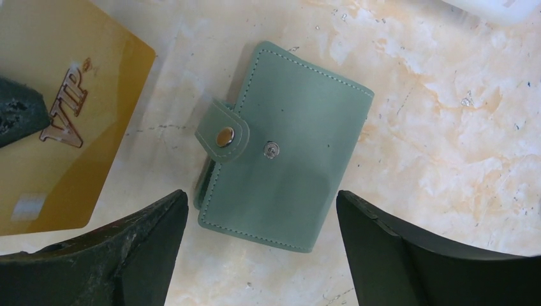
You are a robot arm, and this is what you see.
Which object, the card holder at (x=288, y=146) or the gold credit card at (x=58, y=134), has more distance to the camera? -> card holder
